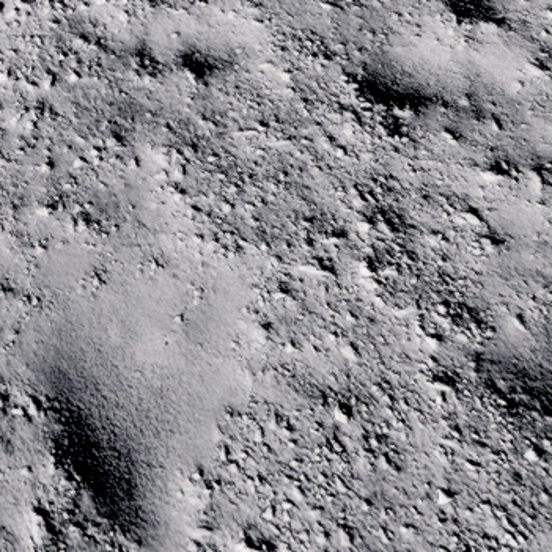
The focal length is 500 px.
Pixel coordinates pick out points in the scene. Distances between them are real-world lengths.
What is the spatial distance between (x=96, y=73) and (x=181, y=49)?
653 mm

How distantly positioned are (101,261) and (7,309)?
0.65 metres

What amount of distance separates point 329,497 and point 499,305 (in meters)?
1.47

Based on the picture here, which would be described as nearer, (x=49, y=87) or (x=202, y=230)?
(x=202, y=230)

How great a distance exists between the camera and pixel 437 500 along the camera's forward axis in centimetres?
264

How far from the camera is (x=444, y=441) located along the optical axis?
2775mm

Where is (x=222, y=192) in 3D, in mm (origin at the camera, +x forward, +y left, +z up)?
(3350, 371, 536)

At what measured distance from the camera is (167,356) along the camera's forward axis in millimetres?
2843

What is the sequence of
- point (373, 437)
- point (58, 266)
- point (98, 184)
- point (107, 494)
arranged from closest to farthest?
point (107, 494)
point (373, 437)
point (58, 266)
point (98, 184)

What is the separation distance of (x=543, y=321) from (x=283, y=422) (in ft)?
5.15

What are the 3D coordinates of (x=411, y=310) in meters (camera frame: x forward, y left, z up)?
(3.09, -0.76, -0.22)

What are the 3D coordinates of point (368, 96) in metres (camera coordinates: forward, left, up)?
(3.76, -0.61, 1.23)

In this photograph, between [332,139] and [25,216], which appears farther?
[332,139]

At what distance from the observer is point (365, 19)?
406 cm

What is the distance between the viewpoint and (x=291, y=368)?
2.88 meters

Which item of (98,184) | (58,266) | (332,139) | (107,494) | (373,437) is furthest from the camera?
(332,139)

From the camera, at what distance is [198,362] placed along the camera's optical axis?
2.84 m

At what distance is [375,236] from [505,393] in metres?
1.15

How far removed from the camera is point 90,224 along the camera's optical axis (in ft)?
10.4

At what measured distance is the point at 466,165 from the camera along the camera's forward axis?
3535 mm

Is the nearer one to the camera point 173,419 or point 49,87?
point 173,419

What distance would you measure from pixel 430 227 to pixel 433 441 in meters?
1.30

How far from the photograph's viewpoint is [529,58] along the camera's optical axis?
13.0 ft
